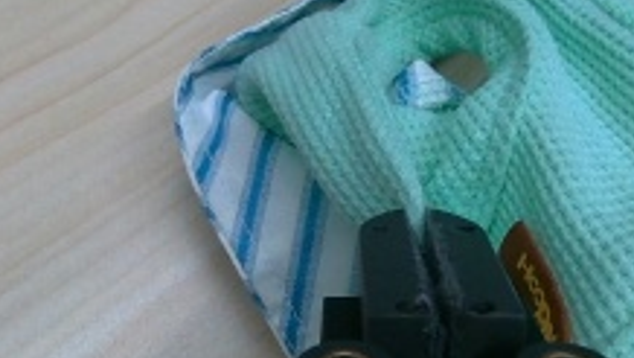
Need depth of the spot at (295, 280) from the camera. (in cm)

14.6 cm

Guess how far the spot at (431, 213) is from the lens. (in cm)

11.1 cm

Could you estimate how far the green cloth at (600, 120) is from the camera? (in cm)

14.3 cm

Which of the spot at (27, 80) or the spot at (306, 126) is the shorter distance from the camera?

The spot at (306, 126)

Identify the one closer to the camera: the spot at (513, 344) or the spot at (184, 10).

The spot at (513, 344)

